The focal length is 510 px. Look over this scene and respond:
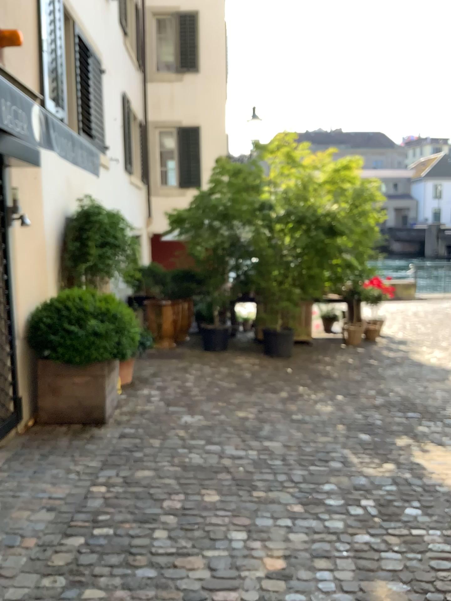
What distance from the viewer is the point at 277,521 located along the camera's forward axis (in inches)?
109

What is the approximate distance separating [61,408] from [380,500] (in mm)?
2658

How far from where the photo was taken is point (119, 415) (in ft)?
14.9

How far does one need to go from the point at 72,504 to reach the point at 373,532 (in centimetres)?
165

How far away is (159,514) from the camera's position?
2789 millimetres

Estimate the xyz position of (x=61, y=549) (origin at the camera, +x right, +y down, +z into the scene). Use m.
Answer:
(-0.79, 1.20, 2.43)

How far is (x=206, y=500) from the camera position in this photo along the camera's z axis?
2975 millimetres

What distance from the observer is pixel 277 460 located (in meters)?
3.61

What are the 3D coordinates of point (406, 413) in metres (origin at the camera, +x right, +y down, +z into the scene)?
(1.70, 1.08, 4.80)

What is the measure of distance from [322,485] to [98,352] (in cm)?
209

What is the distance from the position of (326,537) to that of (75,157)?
8.57ft

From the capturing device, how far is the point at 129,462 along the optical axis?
3.48 metres

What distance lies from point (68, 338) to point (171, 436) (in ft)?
3.85

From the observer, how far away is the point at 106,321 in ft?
14.2

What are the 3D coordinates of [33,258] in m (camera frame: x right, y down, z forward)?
(-1.64, -0.34, 4.29)

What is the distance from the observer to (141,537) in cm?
255

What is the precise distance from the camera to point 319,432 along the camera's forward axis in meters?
4.22

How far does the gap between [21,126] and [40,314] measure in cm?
225
